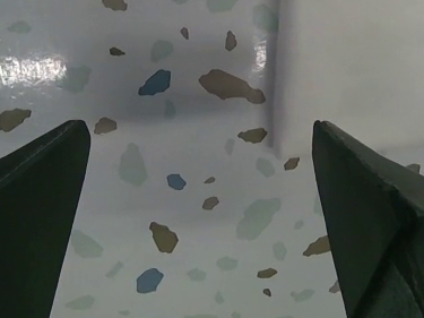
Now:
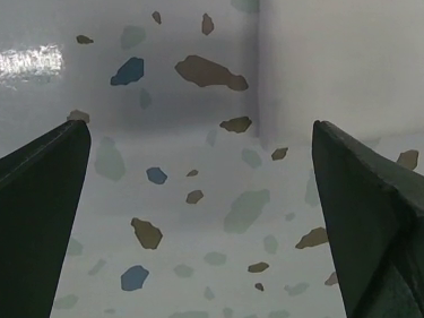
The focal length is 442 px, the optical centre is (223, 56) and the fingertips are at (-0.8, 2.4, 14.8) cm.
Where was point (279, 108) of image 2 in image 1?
[293, 118]
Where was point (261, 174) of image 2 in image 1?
[273, 183]
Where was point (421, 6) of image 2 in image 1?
out of view
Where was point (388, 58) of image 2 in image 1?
[394, 75]
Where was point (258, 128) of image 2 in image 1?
[272, 138]
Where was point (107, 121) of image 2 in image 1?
[133, 129]
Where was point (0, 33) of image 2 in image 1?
[39, 43]
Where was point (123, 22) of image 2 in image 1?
[154, 36]
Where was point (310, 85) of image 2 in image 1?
[322, 98]
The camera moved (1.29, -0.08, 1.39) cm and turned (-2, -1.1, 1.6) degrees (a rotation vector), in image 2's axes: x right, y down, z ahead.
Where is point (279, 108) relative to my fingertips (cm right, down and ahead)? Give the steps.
Match in image 1: (293, 118)
Lens distortion: small
Without the rotation = (293, 118) rotated by (2, 1.1, -1.6) degrees = (303, 100)
Disparity in x = 303 - 279 = 24 px
Pixels from centre = 303 - 223 = 80 px
Depth = (focal length * move right - pixels from centre * move ahead) / disparity = (442 * 1.29 - 80 * 1.39) / 24 = (570.18 - 111.2) / 24 = 458.98 / 24 = 19.1 cm
Right of the camera = (x - centre x) * depth / focal length = (279 - 223) * 19.1 / 442 = 2.4 cm
Down from the camera = (y - centre y) * depth / focal length = (108 - 56) * 19.1 / 442 = 2.2 cm
Offset = (right, down, depth) - fingertips = (2.4, 2.2, 19.1) - (-0.8, 2.4, 14.8) = (3.2, -0.2, 4.3) cm
Between the fingers? no
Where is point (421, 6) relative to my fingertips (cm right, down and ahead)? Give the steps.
Match in image 1: out of view, so can't triangulate
Estimated depth ≈ 18.7 cm
Right of the camera = (x - centre x) * depth / focal length = (421 - 223) * 18.7 / 442 = 8.4 cm
Down from the camera = (y - centre y) * depth / focal length = (6 - 56) * 18.7 / 442 = -2.1 cm
Offset = (right, down, depth) - fingertips = (8.4, -2.1, 18.7) - (-0.8, 2.4, 14.8) = (9.2, -4.5, 3.9) cm
Between the fingers? no
